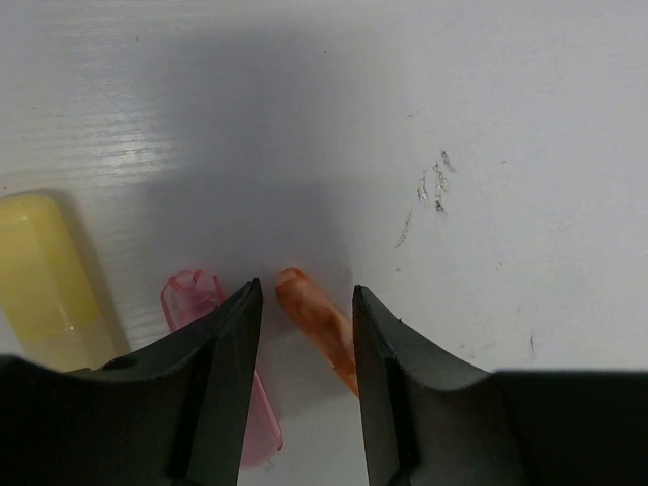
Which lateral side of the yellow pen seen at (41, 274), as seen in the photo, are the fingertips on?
right
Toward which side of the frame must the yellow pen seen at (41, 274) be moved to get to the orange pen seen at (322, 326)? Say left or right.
right
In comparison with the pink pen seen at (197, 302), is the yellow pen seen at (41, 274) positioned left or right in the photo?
left
